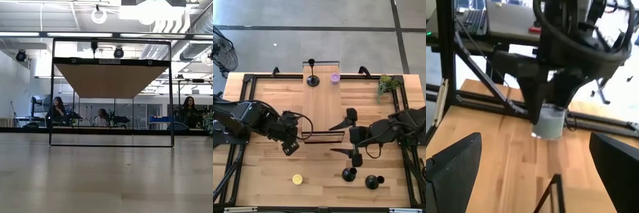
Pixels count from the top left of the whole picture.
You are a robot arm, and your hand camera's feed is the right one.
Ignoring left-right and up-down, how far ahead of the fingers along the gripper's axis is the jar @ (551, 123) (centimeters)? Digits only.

15.6

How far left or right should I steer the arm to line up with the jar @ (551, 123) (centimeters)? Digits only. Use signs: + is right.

3.2

